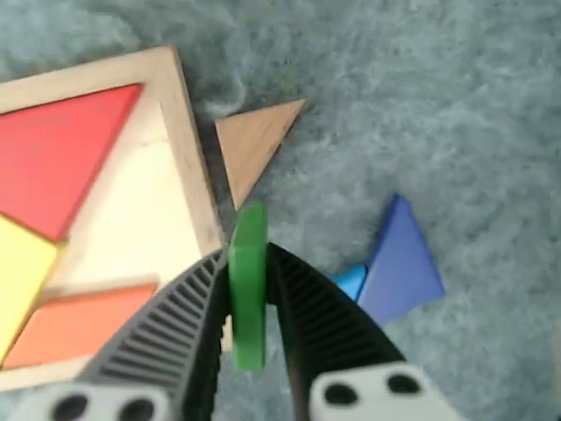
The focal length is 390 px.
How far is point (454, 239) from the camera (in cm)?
16.8
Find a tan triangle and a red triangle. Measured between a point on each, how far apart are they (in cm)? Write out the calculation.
Tan triangle: at (250, 136), depth ≈ 14.7 cm
Red triangle: at (55, 144), depth ≈ 14.6 cm
Offset in the image plane ≈ 7.1 cm
Depth offset = 14.7 − 14.6 = 0.1 cm
Distance = √(offset in the image plane² + depth offset²) = √(7.1² + 0.1²) = 7.1 cm
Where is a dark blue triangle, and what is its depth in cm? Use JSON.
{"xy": [401, 281], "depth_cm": 16.3}
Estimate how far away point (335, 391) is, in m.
0.074
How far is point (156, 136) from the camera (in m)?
0.151
